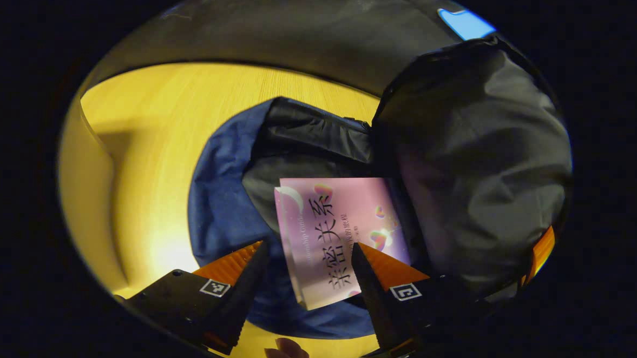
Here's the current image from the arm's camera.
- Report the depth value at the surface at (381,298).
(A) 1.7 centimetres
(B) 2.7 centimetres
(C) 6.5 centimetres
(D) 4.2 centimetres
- C
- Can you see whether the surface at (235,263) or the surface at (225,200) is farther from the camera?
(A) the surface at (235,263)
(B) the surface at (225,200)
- B
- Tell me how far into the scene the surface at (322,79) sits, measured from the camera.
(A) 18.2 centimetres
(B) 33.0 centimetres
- B
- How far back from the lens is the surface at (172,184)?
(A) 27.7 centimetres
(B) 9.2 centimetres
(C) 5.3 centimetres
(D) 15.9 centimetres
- D
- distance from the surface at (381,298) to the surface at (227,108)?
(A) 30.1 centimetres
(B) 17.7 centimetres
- A
